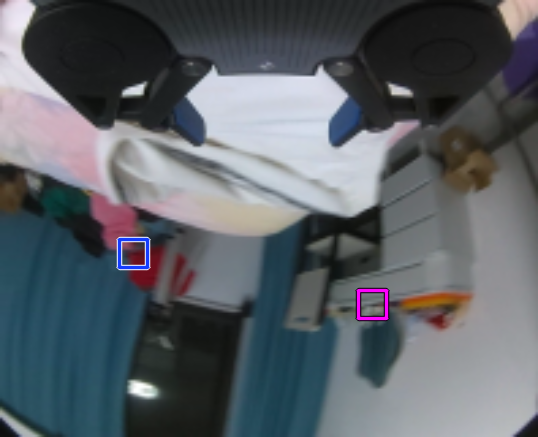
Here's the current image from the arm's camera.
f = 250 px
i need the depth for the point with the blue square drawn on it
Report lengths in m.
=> 1.32 meters
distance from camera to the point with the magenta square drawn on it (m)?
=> 1.27 meters
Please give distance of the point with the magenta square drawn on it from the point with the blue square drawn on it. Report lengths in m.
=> 1.43 meters
